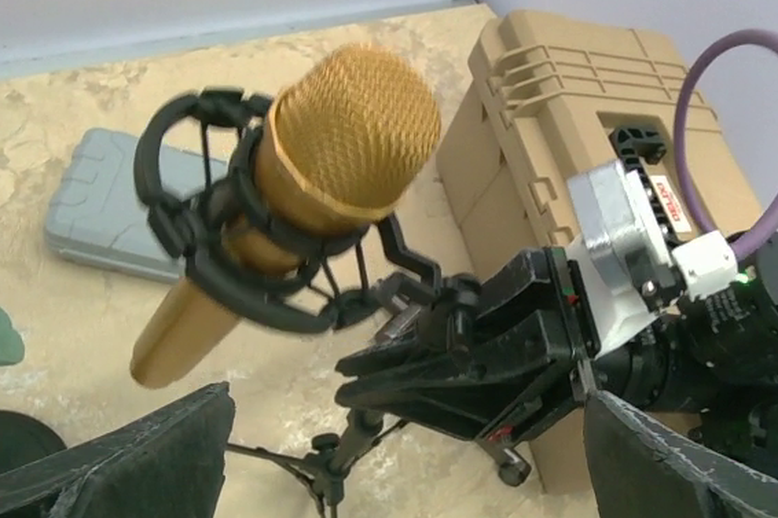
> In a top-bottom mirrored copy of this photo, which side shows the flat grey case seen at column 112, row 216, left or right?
left
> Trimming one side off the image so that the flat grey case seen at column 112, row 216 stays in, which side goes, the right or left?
right
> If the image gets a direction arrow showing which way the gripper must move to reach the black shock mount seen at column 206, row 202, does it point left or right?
left
